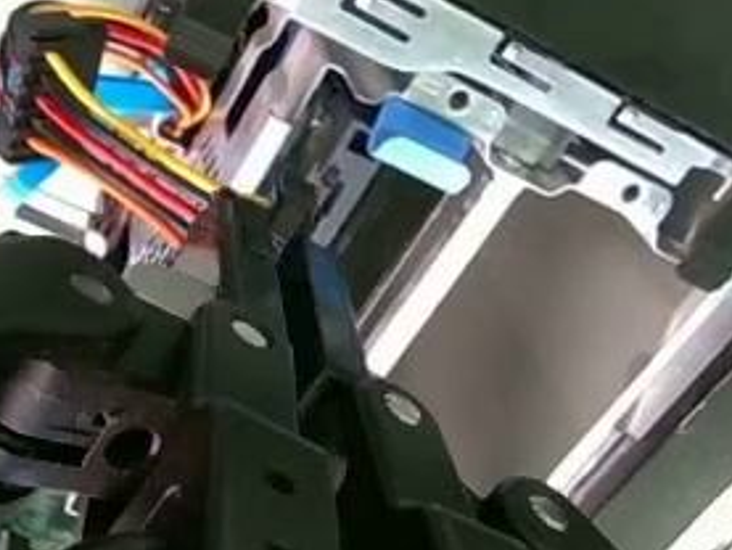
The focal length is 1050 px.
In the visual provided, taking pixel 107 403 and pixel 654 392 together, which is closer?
pixel 107 403

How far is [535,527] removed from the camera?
0.400ft

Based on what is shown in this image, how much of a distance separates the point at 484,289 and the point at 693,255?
4.69 inches

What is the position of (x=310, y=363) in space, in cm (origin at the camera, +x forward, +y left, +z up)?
(13.8, 0.7, -1.2)

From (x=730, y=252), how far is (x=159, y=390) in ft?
0.358

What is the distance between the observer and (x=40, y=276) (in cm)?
10.7

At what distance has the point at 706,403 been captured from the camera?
0.632 ft

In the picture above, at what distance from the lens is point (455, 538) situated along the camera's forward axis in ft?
0.338

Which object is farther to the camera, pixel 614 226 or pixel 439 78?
pixel 614 226

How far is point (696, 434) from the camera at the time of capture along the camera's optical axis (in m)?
0.196

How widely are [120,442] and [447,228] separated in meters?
0.093

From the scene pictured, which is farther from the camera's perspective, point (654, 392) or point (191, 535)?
point (654, 392)

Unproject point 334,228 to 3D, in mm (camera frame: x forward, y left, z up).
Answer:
(186, 6, 8)

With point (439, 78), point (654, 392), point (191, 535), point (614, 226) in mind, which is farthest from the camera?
point (614, 226)

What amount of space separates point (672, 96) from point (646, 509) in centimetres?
8.1

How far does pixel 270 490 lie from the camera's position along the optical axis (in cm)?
9.1

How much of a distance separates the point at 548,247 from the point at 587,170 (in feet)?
0.318

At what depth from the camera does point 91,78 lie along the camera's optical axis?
0.177 meters

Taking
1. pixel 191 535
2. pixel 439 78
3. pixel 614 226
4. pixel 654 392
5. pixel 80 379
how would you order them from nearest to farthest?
1. pixel 191 535
2. pixel 80 379
3. pixel 439 78
4. pixel 654 392
5. pixel 614 226

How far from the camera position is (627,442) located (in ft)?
0.660

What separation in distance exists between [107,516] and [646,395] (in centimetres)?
11.5

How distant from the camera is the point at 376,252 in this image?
190mm

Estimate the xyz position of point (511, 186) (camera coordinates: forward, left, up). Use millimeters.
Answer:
(187, -24, 15)
